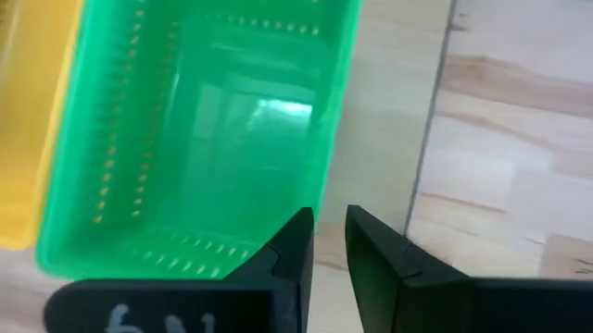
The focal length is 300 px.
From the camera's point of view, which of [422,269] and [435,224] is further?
[435,224]

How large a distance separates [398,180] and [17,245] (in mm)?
225

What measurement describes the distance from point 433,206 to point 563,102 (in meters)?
0.12

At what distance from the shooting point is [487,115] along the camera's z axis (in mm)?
218

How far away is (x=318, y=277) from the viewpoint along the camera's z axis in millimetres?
230

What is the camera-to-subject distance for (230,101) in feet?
0.71

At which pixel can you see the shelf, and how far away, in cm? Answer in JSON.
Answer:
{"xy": [390, 110], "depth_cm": 22.4}

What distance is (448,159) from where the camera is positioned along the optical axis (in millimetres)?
221

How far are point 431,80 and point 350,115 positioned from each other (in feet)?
0.21

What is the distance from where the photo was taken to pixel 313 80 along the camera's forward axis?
212mm

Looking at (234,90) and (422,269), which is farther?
(234,90)

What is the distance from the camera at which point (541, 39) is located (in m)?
0.21

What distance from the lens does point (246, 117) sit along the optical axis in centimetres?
21.6

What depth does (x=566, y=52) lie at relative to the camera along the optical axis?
212 mm

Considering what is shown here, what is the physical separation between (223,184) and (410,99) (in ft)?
0.49

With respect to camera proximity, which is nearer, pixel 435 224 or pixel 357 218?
pixel 357 218

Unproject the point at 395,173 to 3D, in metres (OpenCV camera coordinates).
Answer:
(0.070, 0.004, 0.225)

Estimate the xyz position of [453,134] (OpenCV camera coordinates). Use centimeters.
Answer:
(11.3, -2.4, 22.1)
